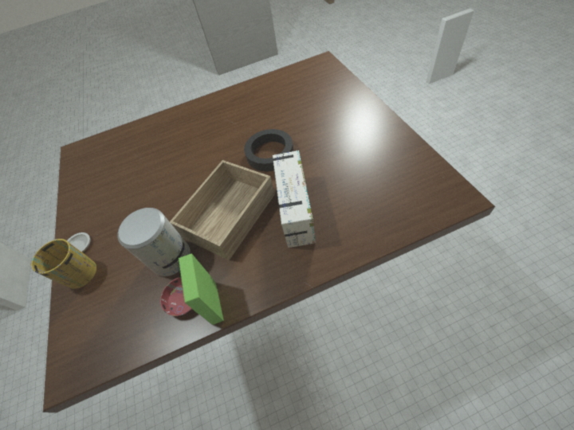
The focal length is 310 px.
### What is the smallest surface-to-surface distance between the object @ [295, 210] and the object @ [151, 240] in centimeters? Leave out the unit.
17.6

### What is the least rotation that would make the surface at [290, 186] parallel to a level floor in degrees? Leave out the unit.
0

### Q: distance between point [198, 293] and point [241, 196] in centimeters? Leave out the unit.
25.8

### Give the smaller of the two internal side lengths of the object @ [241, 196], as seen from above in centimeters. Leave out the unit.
10.4

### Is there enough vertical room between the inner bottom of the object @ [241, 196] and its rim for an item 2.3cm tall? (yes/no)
Yes

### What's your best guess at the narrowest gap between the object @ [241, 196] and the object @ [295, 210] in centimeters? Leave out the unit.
1.1

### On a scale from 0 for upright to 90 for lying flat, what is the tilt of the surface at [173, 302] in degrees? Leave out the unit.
89

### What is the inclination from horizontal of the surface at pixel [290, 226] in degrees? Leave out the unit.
88

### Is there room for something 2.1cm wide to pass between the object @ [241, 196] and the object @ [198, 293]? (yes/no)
Yes

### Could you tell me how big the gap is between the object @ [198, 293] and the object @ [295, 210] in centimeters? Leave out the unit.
13.6

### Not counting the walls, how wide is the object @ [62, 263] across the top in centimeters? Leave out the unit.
5.9

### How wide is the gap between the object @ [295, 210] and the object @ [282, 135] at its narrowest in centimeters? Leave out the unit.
3.6

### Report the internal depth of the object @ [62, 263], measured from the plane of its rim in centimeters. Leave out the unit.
7.1

